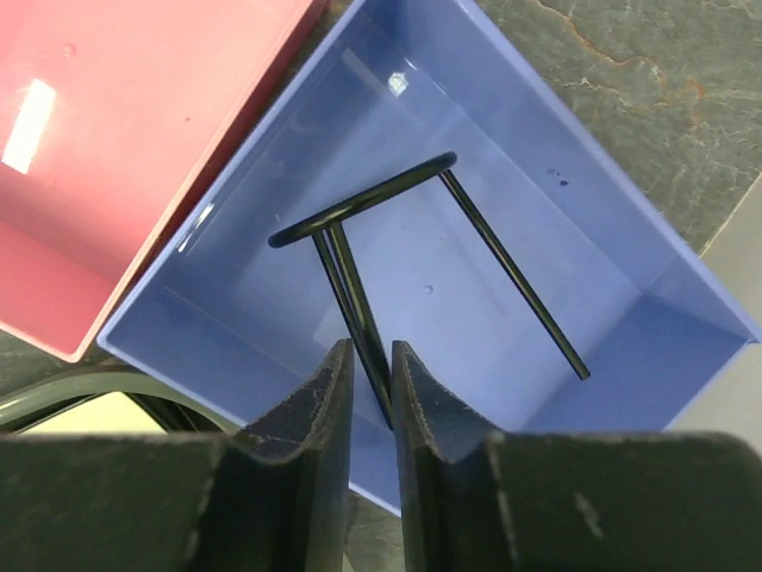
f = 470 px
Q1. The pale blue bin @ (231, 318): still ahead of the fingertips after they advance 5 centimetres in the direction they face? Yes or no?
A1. Yes

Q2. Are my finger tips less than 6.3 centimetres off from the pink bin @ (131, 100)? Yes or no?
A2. No

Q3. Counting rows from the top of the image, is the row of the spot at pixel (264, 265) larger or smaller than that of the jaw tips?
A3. Smaller

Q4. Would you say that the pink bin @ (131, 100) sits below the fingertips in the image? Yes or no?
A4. No

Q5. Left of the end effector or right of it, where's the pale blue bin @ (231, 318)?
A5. Left

